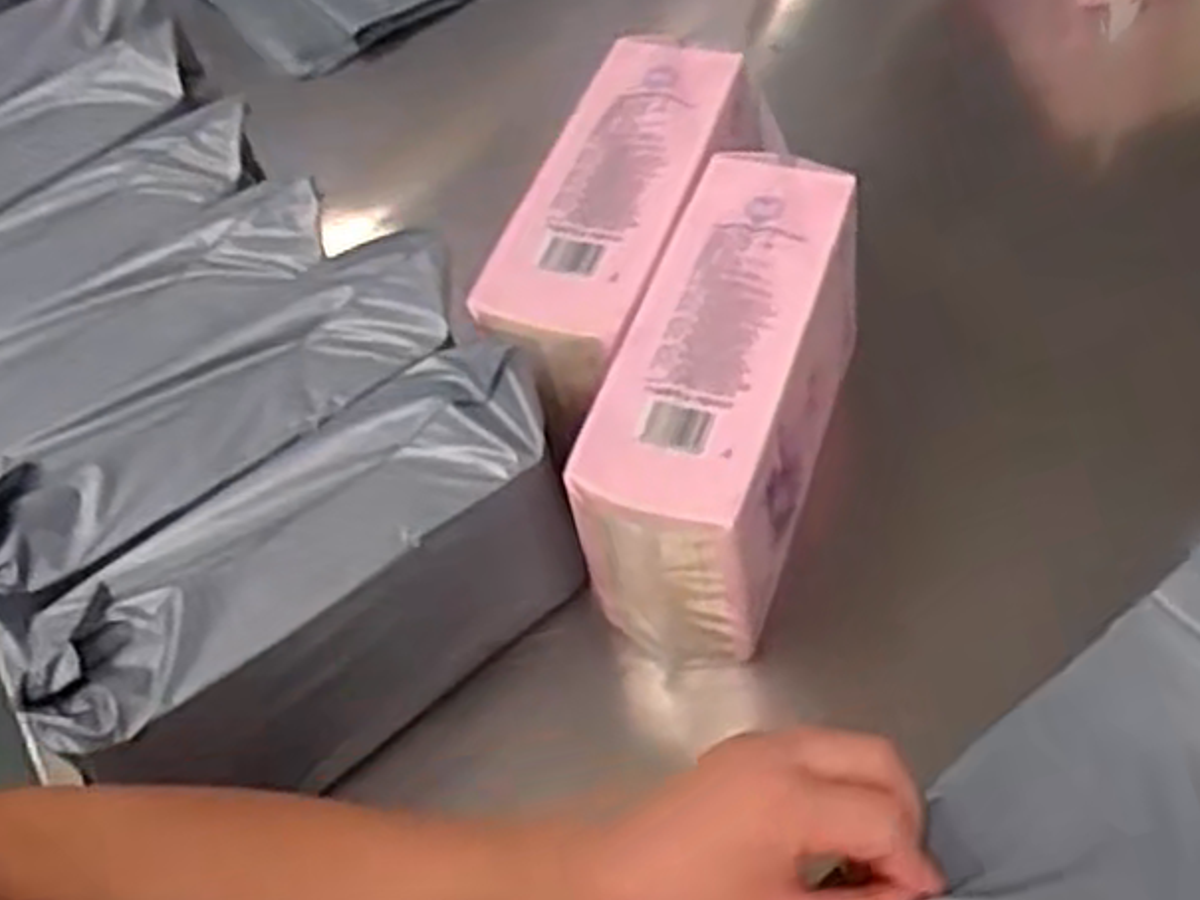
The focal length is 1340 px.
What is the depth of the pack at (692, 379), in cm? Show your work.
Edge pixels: (793, 157), (637, 649)
Actual size ≈ 27.3 cm
Size in pixels = √((793 − 637)² + (649 − 157)²) = 516 px
Distance from the camera = focal length × actual size ÷ size in pixels = 1340 × 27.3 ÷ 516 = 70.9 cm
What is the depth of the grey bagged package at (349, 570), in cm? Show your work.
Edge pixels: (35, 743), (540, 415)
Actual size ≈ 28.7 cm
Size in pixels = √((540 − 35)² + (743 − 415)²) = 602 px
Distance from the camera = focal length × actual size ÷ size in pixels = 1340 × 28.7 ÷ 602 = 63.9 cm
